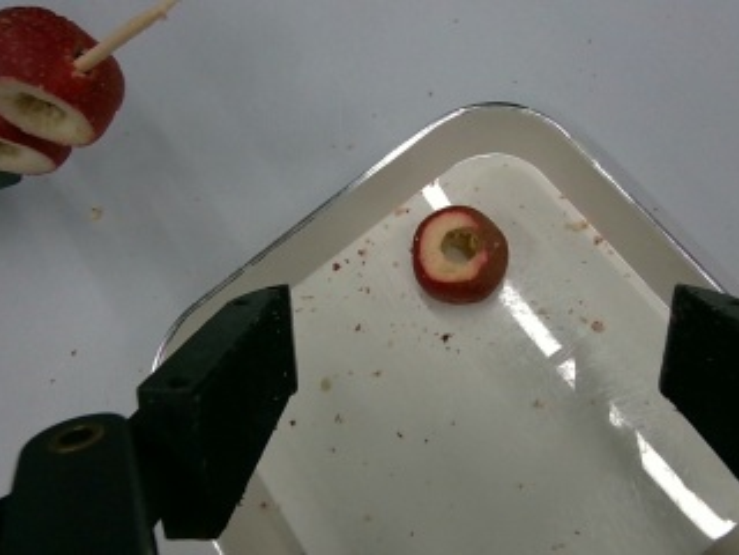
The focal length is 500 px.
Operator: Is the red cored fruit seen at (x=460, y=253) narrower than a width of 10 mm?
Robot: no
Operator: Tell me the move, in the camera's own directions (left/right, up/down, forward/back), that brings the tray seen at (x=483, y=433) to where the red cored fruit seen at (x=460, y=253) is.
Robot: left: 7 mm, up: 53 mm, back: 2 mm
